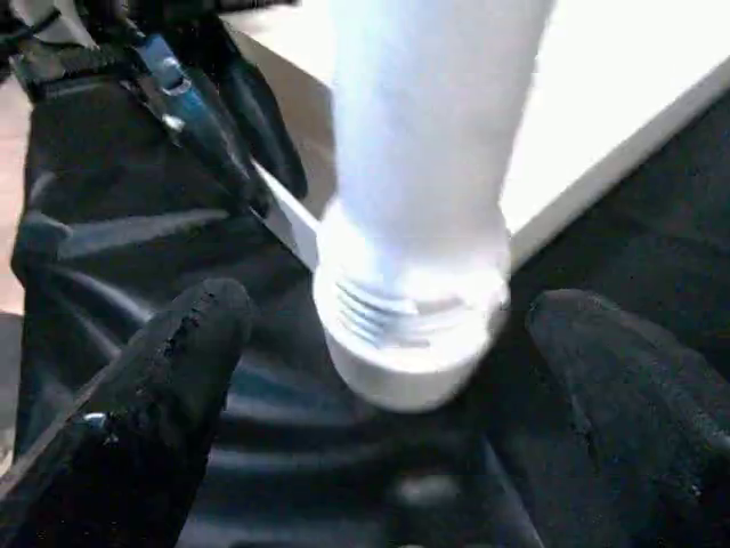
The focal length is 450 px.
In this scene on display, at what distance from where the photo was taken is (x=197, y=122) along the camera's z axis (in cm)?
19.1

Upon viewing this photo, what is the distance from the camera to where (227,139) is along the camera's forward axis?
18.6 cm

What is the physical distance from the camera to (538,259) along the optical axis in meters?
0.20

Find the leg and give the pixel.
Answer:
(428,171)

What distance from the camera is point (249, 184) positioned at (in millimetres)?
184

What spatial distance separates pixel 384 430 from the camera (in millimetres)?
151

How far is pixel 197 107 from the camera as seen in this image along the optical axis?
190 millimetres
